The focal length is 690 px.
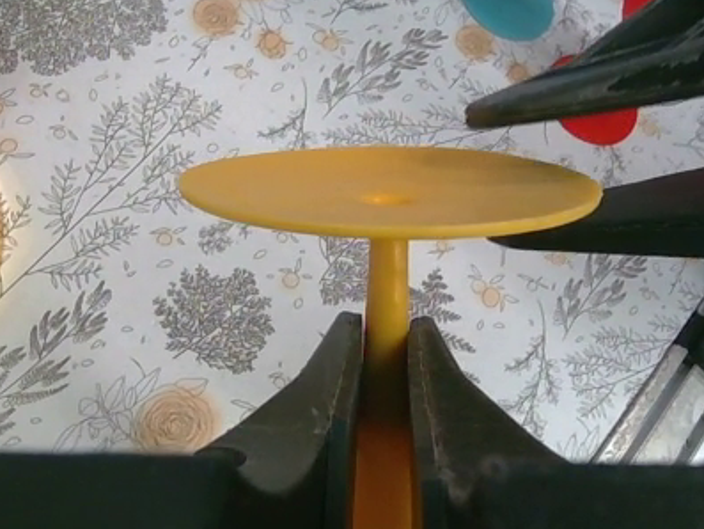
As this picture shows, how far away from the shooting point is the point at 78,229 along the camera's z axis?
1.225 ft

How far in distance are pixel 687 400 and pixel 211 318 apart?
0.981ft

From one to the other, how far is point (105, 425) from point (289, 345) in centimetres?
9.9

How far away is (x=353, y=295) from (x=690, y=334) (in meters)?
0.229

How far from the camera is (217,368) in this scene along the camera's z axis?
0.367m

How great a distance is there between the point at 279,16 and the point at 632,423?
339mm

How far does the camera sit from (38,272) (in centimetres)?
36.2

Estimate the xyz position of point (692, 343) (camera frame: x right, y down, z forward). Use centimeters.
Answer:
(22.4, 5.2, 43.9)

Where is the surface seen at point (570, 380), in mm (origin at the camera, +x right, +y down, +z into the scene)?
(132, 70, 412)

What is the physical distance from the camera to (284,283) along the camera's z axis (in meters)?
0.390

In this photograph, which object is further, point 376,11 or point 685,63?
point 376,11

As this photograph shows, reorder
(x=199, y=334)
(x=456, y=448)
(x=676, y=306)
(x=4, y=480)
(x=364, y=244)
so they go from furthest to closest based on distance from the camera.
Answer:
(x=676, y=306) > (x=364, y=244) > (x=199, y=334) > (x=456, y=448) > (x=4, y=480)

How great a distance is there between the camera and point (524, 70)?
480 millimetres

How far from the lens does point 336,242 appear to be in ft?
1.329

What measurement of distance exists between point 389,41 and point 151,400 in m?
0.272

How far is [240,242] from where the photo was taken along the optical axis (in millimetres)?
392

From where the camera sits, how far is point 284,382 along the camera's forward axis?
1.225ft

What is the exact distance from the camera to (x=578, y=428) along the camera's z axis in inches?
15.91

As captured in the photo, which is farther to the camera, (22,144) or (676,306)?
(676,306)

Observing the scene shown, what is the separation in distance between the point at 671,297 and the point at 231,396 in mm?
293

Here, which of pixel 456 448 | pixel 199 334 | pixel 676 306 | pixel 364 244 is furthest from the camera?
pixel 676 306

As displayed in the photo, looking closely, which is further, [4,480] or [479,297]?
[479,297]

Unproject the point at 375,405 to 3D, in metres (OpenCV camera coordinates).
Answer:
(0.004, 0.026, 0.126)
